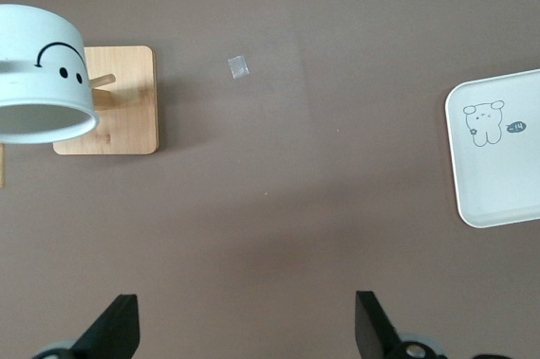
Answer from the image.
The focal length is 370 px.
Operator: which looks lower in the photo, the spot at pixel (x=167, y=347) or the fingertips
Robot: The spot at pixel (x=167, y=347).
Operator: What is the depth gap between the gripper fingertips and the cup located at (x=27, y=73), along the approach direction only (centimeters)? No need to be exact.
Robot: ~11 centimeters.
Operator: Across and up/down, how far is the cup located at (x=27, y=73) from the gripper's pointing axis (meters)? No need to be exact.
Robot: 0.17 meters left, then 0.12 meters up.
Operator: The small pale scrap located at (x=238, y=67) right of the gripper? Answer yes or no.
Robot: No.
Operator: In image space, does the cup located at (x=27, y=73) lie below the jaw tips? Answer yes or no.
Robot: No.
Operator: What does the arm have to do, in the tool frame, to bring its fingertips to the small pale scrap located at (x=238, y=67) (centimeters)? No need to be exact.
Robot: 4 centimeters left, then 17 centimeters up, then 40 centimeters forward.
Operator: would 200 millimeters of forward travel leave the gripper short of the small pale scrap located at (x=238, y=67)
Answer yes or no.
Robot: Yes.
